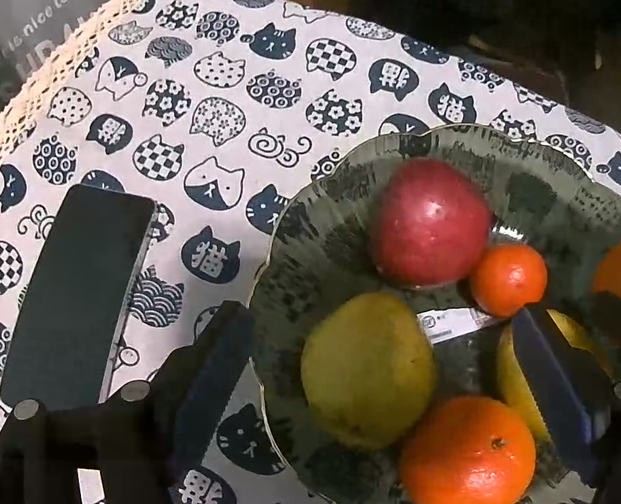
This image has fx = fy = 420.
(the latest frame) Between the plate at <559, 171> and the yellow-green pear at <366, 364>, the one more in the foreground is the yellow-green pear.
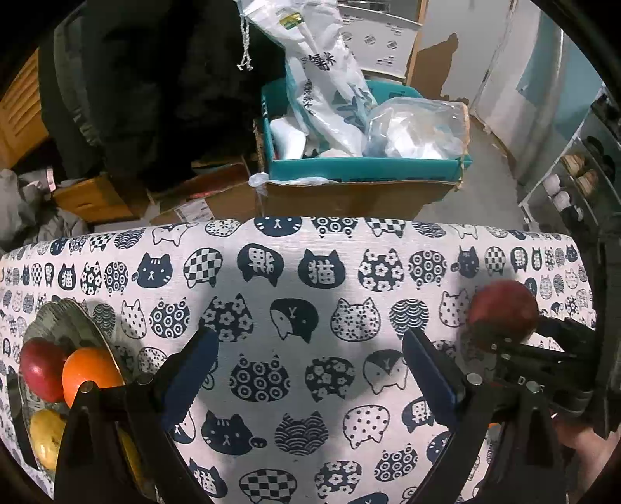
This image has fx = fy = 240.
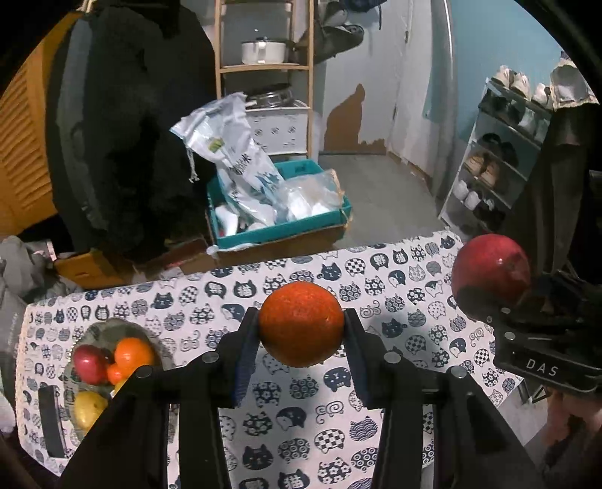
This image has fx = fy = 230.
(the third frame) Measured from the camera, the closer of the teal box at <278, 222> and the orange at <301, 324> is the orange.
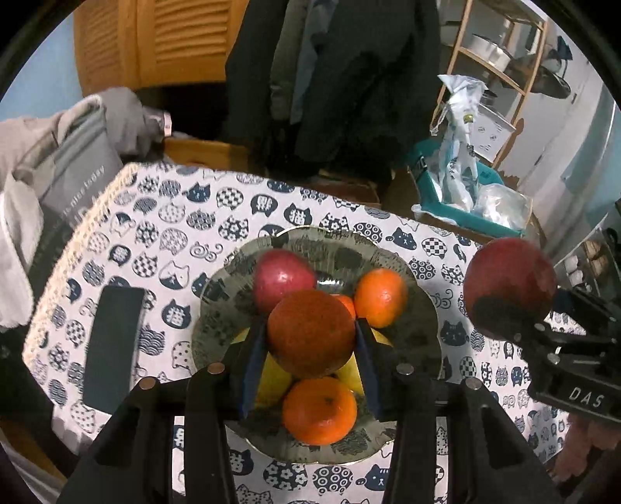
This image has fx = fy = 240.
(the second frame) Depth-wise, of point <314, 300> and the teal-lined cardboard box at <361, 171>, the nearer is point <314, 300>.
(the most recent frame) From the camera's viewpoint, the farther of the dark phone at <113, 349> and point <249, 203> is point <249, 203>.
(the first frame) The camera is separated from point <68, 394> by 21 centimetres.
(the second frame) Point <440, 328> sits 19 centimetres from the camera.
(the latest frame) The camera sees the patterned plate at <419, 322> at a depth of 24 centimetres.
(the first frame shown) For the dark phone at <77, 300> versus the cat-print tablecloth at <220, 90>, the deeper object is the cat-print tablecloth.
